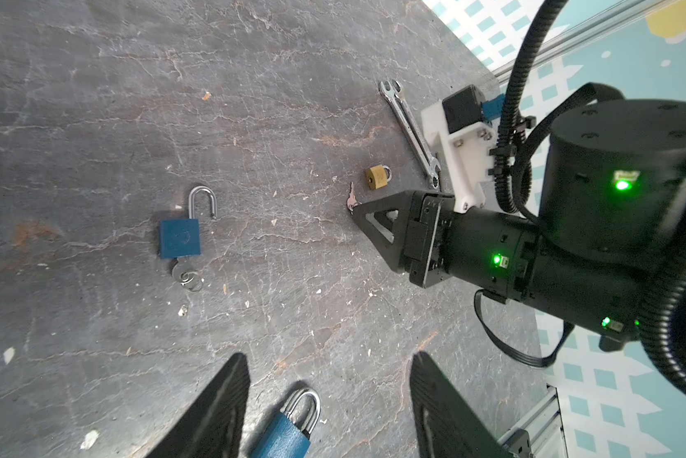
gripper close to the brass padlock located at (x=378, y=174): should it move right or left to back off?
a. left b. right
a
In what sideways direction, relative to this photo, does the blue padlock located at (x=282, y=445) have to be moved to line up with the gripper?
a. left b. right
b
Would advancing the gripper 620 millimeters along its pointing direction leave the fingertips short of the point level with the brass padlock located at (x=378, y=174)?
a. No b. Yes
a
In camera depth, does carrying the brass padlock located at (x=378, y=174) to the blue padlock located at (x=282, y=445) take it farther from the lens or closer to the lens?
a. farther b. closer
b
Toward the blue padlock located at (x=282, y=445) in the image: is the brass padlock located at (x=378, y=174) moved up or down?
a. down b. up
a
